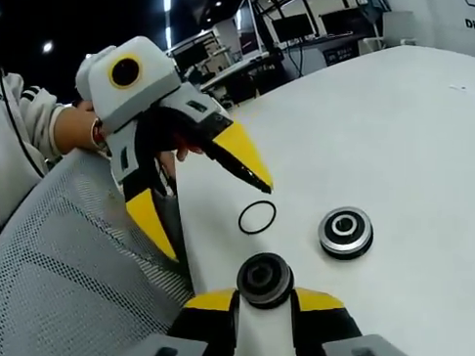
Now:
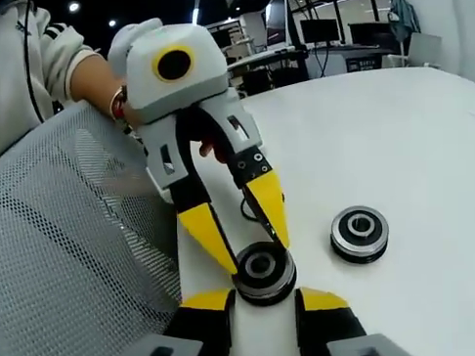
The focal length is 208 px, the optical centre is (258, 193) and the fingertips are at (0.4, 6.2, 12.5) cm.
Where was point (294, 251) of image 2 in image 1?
[289, 257]
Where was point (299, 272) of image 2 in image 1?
[295, 276]
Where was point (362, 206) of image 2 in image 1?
[344, 207]
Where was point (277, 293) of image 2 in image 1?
[276, 298]
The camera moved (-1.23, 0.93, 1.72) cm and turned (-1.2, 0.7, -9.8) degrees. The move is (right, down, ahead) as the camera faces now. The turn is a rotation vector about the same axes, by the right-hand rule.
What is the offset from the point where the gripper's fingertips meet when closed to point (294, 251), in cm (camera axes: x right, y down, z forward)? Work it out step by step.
Match in image 1: (289, 257)
Lens distortion: small
With the camera's turn undone = (289, 257) rotated by (1.2, -0.7, 9.8) degrees = (275, 256)
Disparity in x = 275 - 294 = -19 px
Pixels from centre = 275 - 258 = 17 px
Depth = (focal length * move right - pixels from centre * move ahead) / disparity = (208 * (-1.23) - 17 * 1.72) / (-19) = (-255.84 - 29.24) / (-19) = -285.08 / (-19) = 15.0 cm
Right of the camera ~ 2.7 cm
Down from the camera ~ 4.4 cm
From the fingertips = (right, down, depth) - fingertips = (2.7, 4.4, 15.0) - (0.4, 6.2, 12.5) = (2.3, -1.8, 2.5) cm
Between the fingers? no
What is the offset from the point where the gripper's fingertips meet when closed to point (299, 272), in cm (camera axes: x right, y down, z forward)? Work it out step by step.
Match in image 1: (295, 276)
Lens distortion: small
With the camera's turn undone = (295, 276) rotated by (1.2, -0.7, 9.8) degrees = (278, 276)
Disparity in x = 278 - 299 = -21 px
Pixels from centre = 278 - 258 = 20 px
Depth = (focal length * move right - pixels from centre * move ahead) / disparity = (208 * (-1.23) - 20 * 1.72) / (-21) = (-255.84 - 34.4) / (-21) = -290.24 / (-21) = 13.8 cm
Right of the camera ~ 2.9 cm
Down from the camera ~ 5.6 cm
From the fingertips = (right, down, depth) - fingertips = (2.9, 5.6, 13.8) - (0.4, 6.2, 12.5) = (2.5, -0.6, 1.3) cm
Between the fingers? maybe
